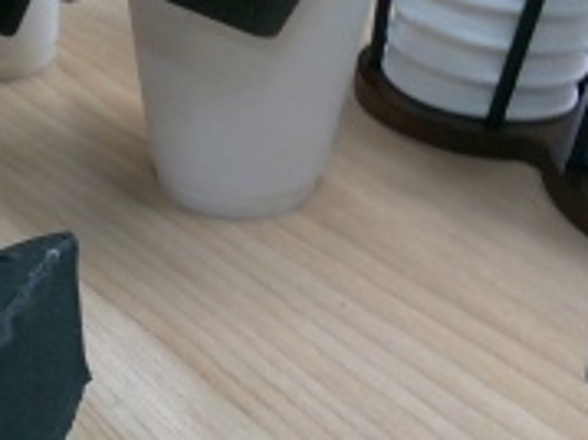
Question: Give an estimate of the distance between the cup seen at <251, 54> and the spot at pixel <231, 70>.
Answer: Around 0.8 cm.

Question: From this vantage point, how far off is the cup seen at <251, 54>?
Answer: Around 20.1 cm.

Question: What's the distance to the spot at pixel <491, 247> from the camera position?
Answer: Around 24.1 cm.

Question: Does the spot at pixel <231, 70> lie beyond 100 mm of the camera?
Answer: Yes.

